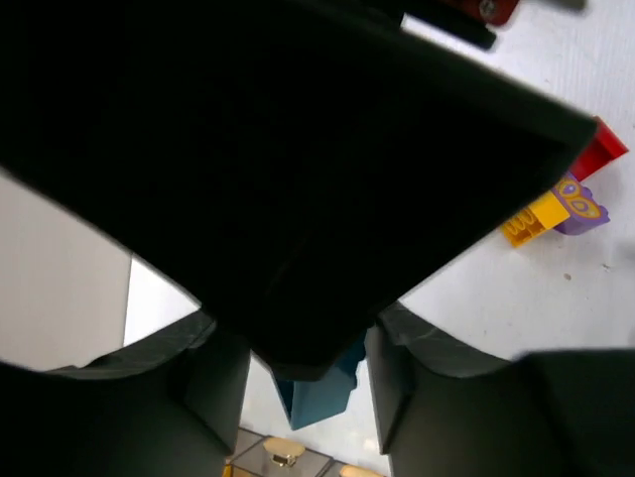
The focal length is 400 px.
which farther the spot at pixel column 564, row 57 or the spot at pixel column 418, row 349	The spot at pixel column 564, row 57.
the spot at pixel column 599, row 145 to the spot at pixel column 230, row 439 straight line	28.4 cm.
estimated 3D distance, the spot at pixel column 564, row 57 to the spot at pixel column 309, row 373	35.3 cm.
